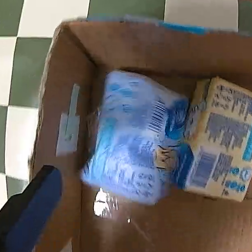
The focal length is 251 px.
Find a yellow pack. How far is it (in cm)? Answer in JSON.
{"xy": [223, 140], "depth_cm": 19.4}
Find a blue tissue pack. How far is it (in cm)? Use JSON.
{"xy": [133, 136], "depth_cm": 19.7}
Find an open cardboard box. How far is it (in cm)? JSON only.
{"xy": [76, 58], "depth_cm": 17.5}
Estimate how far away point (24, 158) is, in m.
0.233
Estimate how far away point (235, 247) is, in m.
0.236
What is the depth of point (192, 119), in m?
0.216
